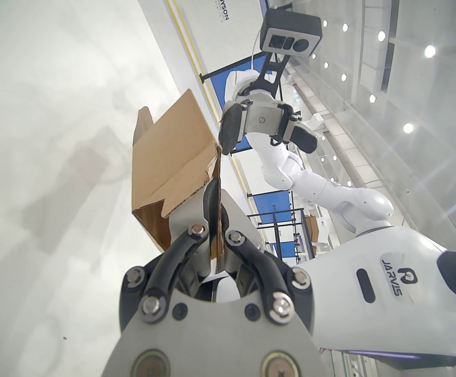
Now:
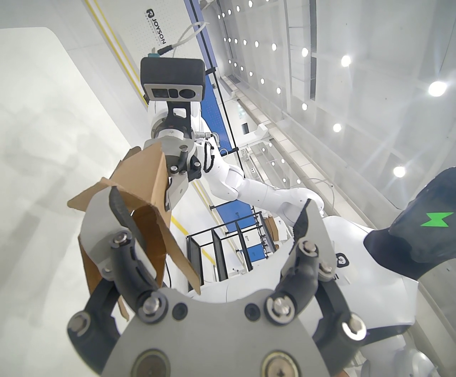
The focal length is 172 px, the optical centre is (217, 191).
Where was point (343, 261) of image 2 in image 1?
[411, 277]
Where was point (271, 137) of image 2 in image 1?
[327, 129]
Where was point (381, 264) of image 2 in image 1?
[451, 288]
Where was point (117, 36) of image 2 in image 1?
[179, 12]
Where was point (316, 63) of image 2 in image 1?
[394, 49]
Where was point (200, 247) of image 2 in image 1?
hidden
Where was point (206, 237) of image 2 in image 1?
hidden
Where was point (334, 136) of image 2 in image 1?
[403, 138]
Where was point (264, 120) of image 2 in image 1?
[321, 110]
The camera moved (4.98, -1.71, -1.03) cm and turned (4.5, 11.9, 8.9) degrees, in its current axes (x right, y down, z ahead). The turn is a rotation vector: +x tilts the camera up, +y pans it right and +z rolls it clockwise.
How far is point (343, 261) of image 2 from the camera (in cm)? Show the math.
Same point in image 1: (411, 277)
Lens distortion: too large to triangulate
Depth by eye ~ 36.2 cm
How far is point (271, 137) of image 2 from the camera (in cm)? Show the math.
Same point in image 1: (327, 129)
Lens distortion: small
Corrected for the turn = (327, 129) rotated by (-4.5, -11.9, -8.9) degrees = (272, 137)
Shift in x = 272 - 271 = 1 px, too small to triangulate
Depth by eye ~ 587.3 cm
